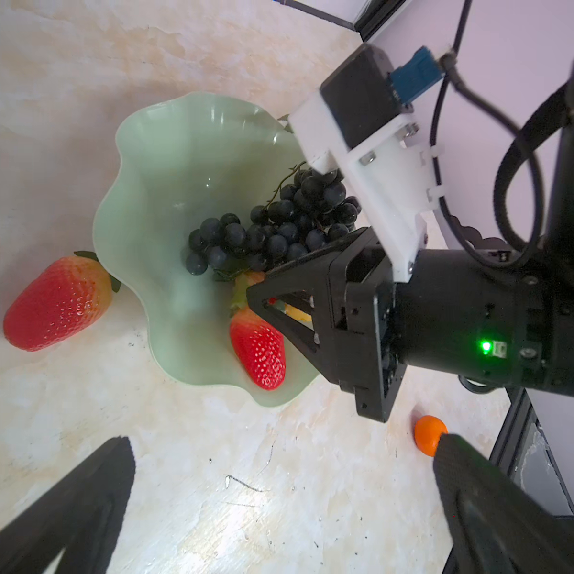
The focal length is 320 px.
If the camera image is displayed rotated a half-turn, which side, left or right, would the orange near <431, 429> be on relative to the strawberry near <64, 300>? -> Left.
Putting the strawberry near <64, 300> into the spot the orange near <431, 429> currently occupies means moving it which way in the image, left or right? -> Right.
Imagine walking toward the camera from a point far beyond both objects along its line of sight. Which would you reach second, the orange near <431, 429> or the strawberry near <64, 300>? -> The strawberry.
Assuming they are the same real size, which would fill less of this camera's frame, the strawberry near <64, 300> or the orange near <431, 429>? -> The orange.
